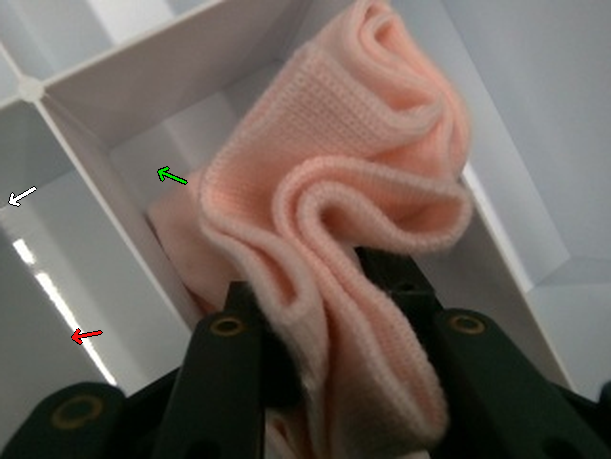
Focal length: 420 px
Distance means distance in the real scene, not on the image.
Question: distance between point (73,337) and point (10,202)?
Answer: That's roughly 0.040 m.

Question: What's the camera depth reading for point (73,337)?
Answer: Roughly 0.110 m from the viewpoint.

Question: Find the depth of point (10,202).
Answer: The depth is 0.106 m.

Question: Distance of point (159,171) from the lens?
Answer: About 0.115 m.

